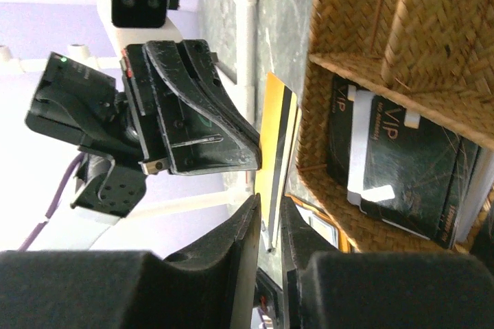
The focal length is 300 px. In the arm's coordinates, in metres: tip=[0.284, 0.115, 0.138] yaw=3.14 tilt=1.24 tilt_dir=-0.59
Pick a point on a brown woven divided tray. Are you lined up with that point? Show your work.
Brown woven divided tray: at (462, 59)
Where the gripper would land if it went straight down: (419, 173)
Gap right in the image ≈ 0.003 m
Gap up in the image ≈ 0.067 m
Image right, in the arm's axes = (cos(yaw), sin(yaw)) = (cos(3.14), sin(3.14)) = (-1.000, 0.002)
Image up, in the arm's axes = (-sin(yaw), cos(yaw)) = (-0.002, -1.000)
Move = gap right · image right + gap up · image up = 0.003 · (-1.000, 0.002) + 0.067 · (-0.002, -1.000) = (-0.003, -0.067) m
New position = tip + move = (0.284, 0.115) + (-0.003, -0.067) = (0.281, 0.048) m
Length of the move = √((-0.003)² + (-0.067)²) = 0.067 m
Lined up (within 0.02 m)? 0.067 ≥ 0.02, so no
